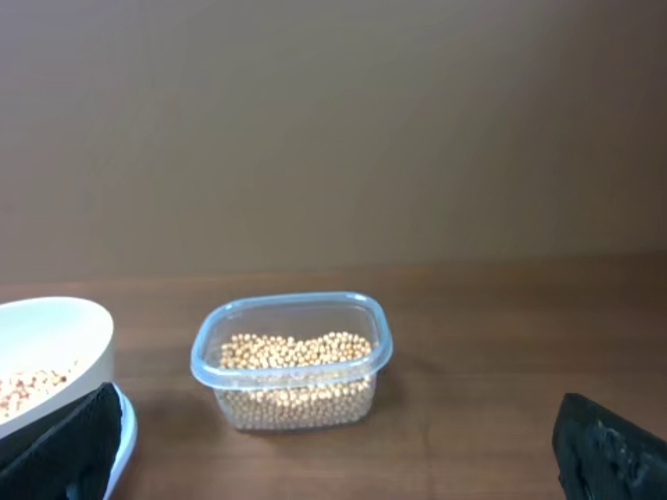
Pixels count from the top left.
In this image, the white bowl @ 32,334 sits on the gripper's left.
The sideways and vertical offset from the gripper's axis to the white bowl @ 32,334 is 26 cm to the left and 15 cm down.
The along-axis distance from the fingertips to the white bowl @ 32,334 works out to 25 cm.
